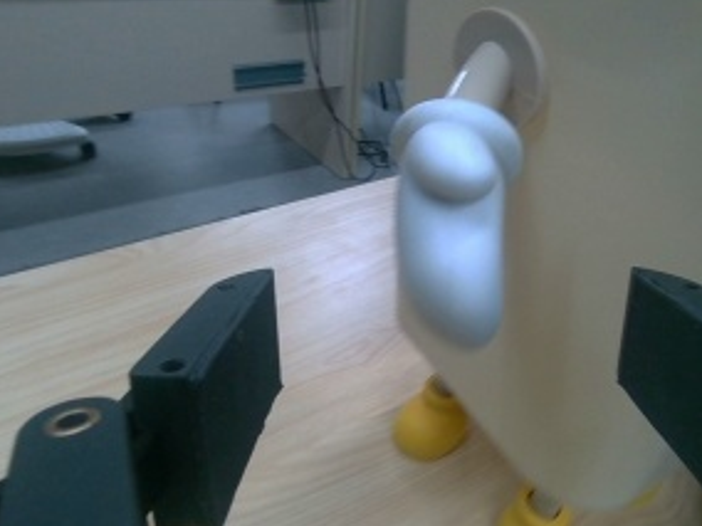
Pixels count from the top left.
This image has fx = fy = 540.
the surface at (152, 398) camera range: 0.068m
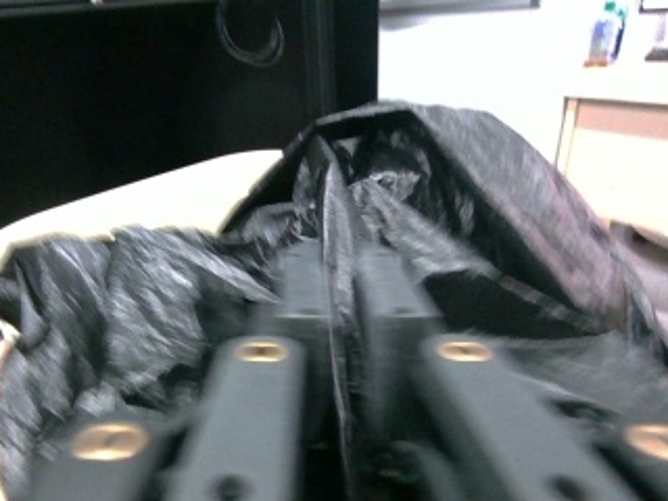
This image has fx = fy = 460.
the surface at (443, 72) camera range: 1.608m
